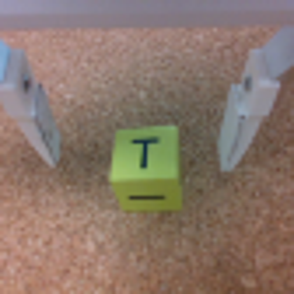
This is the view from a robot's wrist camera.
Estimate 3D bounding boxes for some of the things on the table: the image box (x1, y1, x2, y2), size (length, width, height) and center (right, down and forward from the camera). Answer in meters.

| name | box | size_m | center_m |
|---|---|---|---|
| yellow cube | [108, 126, 182, 210] | [0.044, 0.033, 0.035] | [-0.003, 0.014, 0.205] |

